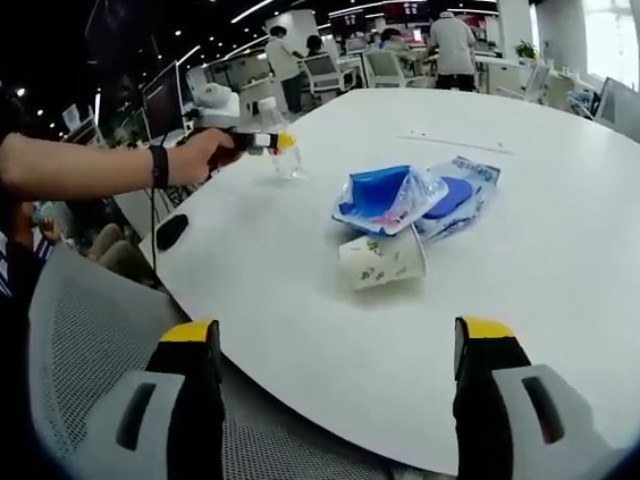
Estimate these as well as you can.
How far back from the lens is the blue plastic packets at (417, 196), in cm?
22.3 cm, roughly.
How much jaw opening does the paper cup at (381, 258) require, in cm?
Best guess: 4.8 cm.
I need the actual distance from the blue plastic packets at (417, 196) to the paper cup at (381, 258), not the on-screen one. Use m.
About 0.069 m, straight-line.
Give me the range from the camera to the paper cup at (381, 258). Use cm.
22.7 cm, roughly.
